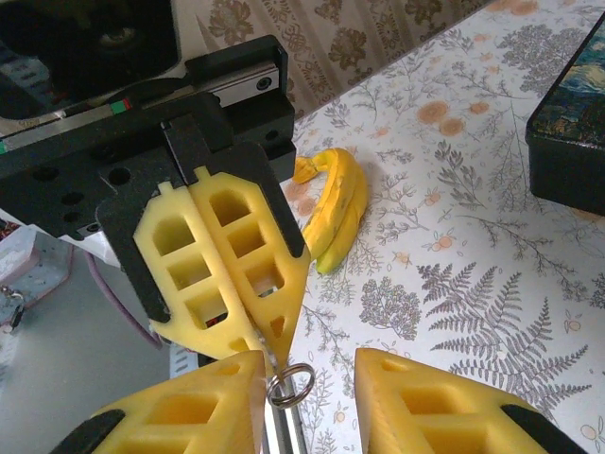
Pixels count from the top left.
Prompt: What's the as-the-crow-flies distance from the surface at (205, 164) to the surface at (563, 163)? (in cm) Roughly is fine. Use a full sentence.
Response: Measured in 3D, the distance from the surface at (205, 164) to the surface at (563, 163) is 30 centimetres.

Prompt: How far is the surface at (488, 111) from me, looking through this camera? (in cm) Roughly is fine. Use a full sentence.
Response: The distance from the camera to the surface at (488, 111) is 43 centimetres.

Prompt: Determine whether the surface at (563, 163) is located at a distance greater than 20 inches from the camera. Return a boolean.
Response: False

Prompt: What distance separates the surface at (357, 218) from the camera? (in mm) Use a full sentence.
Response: From where the picture was taken, the surface at (357, 218) is about 415 millimetres away.

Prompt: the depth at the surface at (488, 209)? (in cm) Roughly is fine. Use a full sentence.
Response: The depth of the surface at (488, 209) is 37 centimetres.

